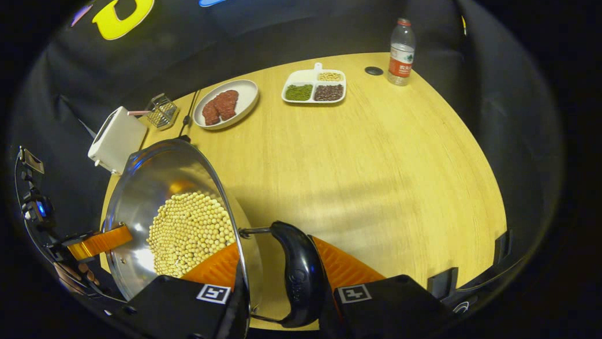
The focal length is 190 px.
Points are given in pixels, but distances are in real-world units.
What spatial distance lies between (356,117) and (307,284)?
0.367 m

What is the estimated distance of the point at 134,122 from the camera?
0.440 meters

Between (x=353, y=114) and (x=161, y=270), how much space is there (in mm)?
473

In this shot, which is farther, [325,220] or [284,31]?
[284,31]

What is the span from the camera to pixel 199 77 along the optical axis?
1.730 feet

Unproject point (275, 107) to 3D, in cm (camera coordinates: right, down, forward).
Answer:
(-6.2, -17.6, 43.3)

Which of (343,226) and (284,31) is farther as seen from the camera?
(284,31)

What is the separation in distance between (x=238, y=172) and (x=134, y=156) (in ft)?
0.682

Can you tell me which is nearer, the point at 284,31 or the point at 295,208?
the point at 295,208

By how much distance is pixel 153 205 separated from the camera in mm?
199

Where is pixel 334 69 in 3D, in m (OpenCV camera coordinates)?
(0.110, -0.344, 0.483)

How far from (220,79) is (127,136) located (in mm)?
414

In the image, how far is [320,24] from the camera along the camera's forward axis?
0.421 m

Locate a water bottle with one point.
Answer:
(400, 53)

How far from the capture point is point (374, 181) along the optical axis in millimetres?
295

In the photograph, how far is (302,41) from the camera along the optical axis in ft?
1.570

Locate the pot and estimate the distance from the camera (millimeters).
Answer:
(172, 209), 200 millimeters

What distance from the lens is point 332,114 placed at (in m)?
0.386

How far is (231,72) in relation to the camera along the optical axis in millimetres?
547
